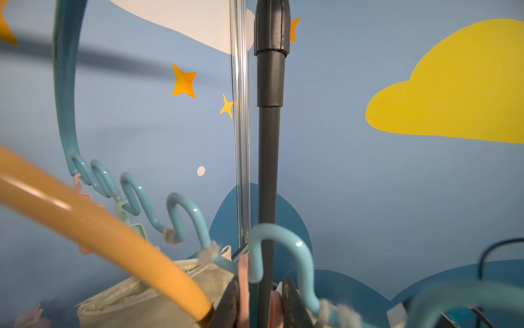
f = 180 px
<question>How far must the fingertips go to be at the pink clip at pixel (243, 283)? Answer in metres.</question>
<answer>0.015 meters</answer>
